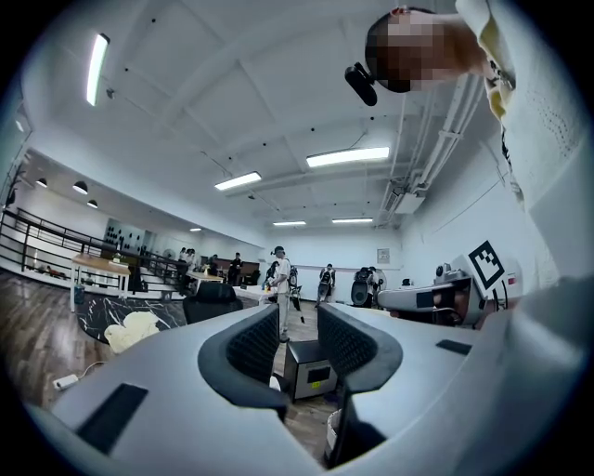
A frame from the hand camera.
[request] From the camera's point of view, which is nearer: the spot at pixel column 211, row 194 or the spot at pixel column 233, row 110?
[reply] The spot at pixel column 233, row 110.
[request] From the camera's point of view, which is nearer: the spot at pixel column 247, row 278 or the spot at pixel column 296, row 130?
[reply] The spot at pixel column 296, row 130.
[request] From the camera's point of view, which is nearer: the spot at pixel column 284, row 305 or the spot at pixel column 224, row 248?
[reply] The spot at pixel column 284, row 305.
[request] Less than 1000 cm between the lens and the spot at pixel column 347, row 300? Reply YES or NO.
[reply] YES.
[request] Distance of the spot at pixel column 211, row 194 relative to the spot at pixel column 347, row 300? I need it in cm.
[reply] 676 cm.
